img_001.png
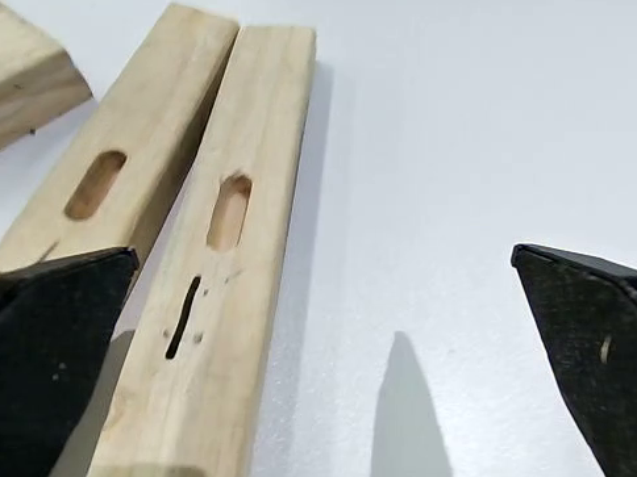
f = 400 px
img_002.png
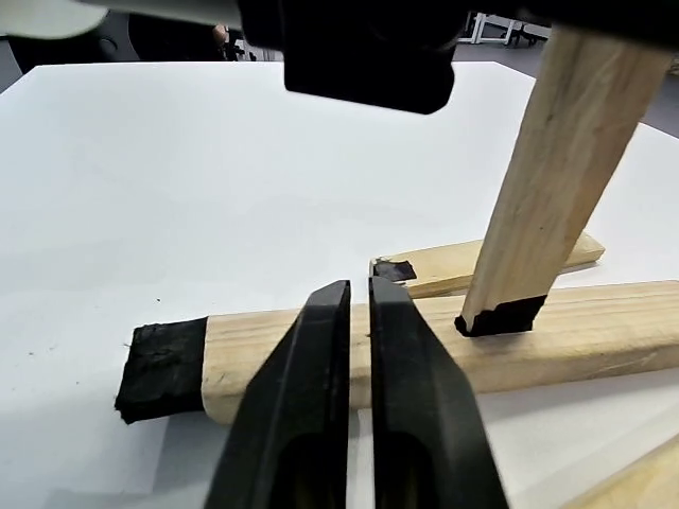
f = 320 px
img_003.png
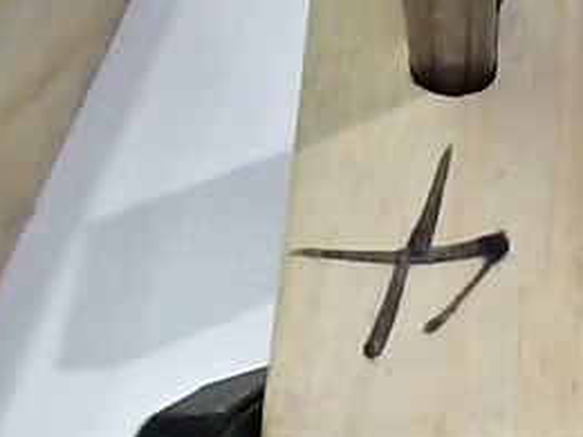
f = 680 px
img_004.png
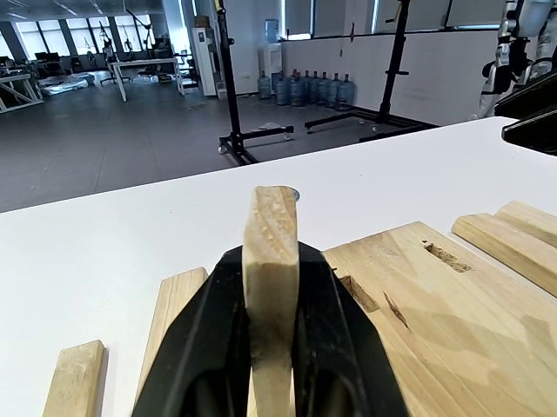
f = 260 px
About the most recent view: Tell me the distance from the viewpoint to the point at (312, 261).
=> 0.075 meters
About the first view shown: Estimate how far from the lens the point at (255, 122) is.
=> 0.150 meters
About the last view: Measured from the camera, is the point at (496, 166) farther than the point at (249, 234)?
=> Yes
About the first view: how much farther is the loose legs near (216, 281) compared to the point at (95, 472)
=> 0.025 meters
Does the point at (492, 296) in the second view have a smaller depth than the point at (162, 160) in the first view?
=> Yes
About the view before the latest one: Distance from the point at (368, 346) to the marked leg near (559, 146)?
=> 0.038 meters
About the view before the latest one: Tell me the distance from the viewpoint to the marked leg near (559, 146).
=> 0.091 meters
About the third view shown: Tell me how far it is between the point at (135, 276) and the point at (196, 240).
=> 0.013 meters
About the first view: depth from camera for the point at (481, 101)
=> 0.190 meters
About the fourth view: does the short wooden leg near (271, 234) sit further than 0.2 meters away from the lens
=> No
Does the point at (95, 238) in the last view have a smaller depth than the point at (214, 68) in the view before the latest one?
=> No
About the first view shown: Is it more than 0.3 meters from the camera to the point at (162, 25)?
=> No
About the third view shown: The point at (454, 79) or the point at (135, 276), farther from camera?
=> The point at (135, 276)
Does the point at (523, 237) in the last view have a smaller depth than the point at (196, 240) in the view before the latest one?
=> No
